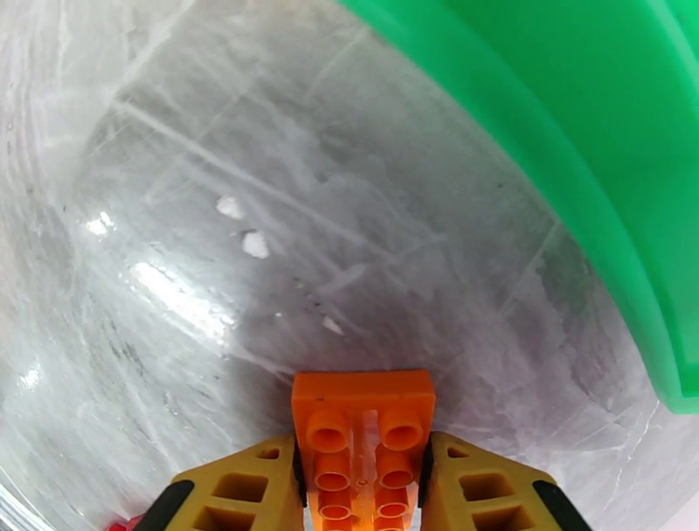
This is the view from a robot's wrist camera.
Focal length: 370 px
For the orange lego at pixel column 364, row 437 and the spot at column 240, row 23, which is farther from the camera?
Of the two, the orange lego at pixel column 364, row 437 and the spot at column 240, row 23, the farther is the orange lego at pixel column 364, row 437.
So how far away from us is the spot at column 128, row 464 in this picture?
The distance between the lens and the spot at column 128, row 464 is 9.6 cm.
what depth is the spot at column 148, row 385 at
The range from the camera to the spot at column 148, row 385 is 8.3 cm.
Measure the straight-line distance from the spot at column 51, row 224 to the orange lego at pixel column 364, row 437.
Measured in 3D, the distance from the spot at column 51, row 224 to the orange lego at pixel column 364, row 437 is 9.5 cm.
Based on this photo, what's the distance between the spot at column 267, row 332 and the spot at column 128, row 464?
The spot at column 267, row 332 and the spot at column 128, row 464 sit about 8.7 cm from each other.
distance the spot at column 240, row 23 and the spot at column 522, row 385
From the spot at column 240, row 23 to the spot at column 522, row 385 it is 10.9 cm.
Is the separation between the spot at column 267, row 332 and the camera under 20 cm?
yes
